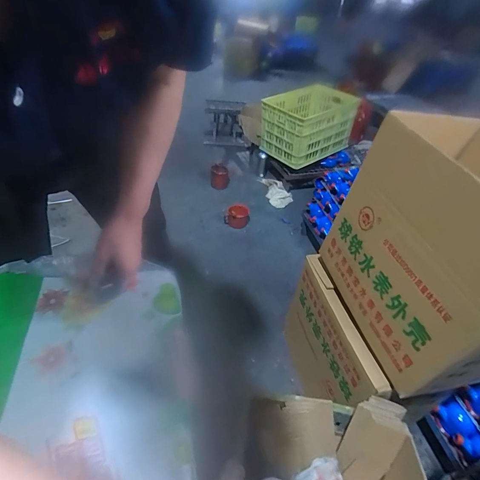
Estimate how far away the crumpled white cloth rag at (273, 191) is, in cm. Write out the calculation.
Opposite edges: (263, 178), (285, 207)
Real size ≈ 22.9 cm
Size in the image = √((285 - 263)² + (207 - 178)²) = 36 px
Focal length ≈ 310 px
Distance from the camera = focal length · real size / size in the image = 310 · 22.9 / 36 = 197.2 cm
